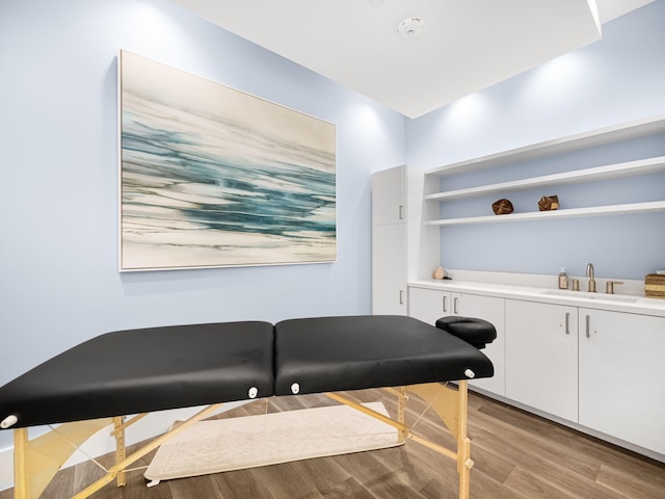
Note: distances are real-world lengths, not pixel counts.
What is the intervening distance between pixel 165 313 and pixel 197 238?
0.52m

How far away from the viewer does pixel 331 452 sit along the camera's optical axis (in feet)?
5.18

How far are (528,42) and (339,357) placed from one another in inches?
77.7

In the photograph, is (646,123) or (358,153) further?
(358,153)

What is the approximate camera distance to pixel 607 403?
5.37ft

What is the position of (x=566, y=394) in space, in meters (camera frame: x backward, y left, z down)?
(-1.78, -1.48, 0.92)

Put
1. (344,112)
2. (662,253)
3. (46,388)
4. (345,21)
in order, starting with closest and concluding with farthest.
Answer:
(46,388)
(345,21)
(662,253)
(344,112)

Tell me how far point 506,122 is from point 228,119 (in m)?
2.43

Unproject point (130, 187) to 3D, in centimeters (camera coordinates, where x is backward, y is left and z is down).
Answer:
(-166, 119, -36)

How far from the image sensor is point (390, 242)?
9.20 feet

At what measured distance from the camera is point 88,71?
1555mm

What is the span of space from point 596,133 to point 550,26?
2.66ft

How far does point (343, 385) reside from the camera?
0.84m

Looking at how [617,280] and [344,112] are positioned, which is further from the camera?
[344,112]

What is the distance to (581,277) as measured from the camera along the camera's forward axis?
2141 millimetres

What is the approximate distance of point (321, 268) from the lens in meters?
2.62

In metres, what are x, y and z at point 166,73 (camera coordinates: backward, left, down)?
(-1.78, 1.05, -1.11)

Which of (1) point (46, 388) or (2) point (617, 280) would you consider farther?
(2) point (617, 280)

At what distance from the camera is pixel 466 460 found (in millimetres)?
995

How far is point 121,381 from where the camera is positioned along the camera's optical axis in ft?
2.39

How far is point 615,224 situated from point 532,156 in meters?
0.76

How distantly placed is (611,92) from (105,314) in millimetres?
3665

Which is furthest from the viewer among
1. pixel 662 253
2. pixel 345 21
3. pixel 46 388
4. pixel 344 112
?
pixel 344 112
